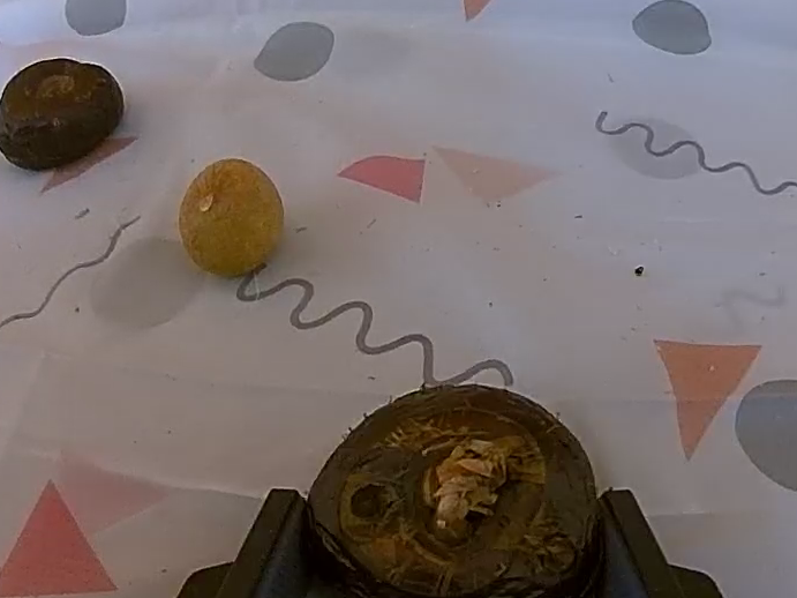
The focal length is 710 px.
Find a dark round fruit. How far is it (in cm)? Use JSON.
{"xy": [486, 578], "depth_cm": 9.6}
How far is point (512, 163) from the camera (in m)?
0.19
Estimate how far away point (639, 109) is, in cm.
21.3
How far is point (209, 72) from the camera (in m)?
0.23
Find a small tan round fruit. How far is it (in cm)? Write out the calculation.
Location: (230, 218)
Opposite edges: (190, 259), (269, 180)
Apparent span = √((269 − 190)² + (259 − 180)²) = 112 px
Actual span ≈ 2.6 cm
Depth = focal length × actual span ÷ apparent span = 710 × 2.6 ÷ 112 = 16.5 cm
